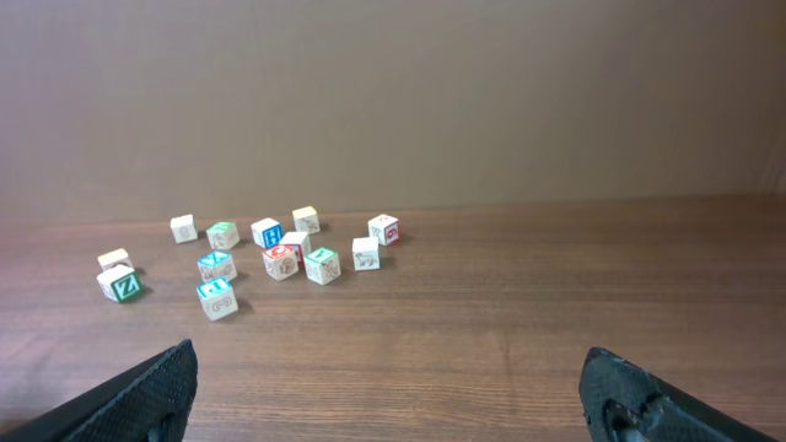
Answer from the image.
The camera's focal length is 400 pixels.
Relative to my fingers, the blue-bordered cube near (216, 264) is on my left.
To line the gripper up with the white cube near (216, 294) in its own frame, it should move 18 centimeters to the left and 17 centimeters down.
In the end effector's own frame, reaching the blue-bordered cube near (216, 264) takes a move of 20 centimeters to the left, 17 centimeters down and 33 centimeters forward.
